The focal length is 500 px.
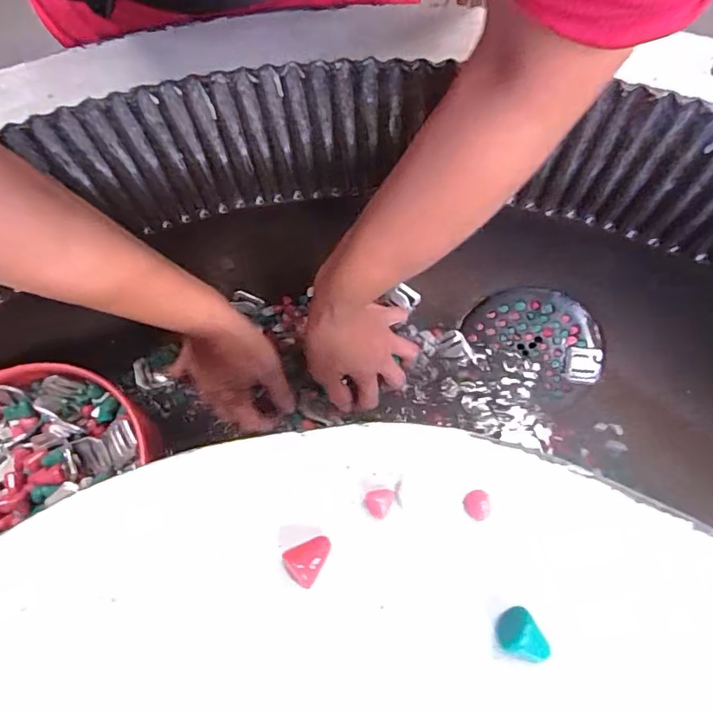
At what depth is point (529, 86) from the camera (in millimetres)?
195

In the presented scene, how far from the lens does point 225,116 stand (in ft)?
1.020

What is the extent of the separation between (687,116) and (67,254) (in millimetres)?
339

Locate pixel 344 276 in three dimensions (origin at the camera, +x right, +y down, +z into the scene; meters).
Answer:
(-0.008, -0.055, 0.346)

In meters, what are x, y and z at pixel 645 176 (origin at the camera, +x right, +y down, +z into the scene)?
(0.181, -0.113, 0.314)

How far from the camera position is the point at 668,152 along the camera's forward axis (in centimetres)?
29.3

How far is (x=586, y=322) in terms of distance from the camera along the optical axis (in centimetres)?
45.8

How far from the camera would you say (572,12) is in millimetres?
157

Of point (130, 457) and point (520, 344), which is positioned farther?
point (520, 344)

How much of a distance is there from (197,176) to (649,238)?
1.054 feet

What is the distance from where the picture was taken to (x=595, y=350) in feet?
1.525

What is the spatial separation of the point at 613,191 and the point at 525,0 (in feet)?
0.664

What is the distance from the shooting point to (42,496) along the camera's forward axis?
0.358 meters

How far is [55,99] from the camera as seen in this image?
11.36 inches

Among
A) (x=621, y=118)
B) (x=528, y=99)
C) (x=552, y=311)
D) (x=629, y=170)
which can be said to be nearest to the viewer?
(x=528, y=99)

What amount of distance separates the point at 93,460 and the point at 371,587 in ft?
0.944

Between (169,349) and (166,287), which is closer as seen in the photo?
(166,287)

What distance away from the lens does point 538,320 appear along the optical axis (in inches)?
18.38

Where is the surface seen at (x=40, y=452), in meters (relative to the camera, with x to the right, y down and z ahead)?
(-0.231, 0.070, 0.367)

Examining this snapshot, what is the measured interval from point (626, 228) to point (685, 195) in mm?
46

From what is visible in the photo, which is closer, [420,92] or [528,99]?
[528,99]

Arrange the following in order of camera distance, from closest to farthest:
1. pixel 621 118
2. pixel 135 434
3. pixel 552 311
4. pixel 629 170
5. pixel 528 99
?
pixel 528 99, pixel 621 118, pixel 629 170, pixel 135 434, pixel 552 311

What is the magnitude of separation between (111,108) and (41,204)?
0.075m
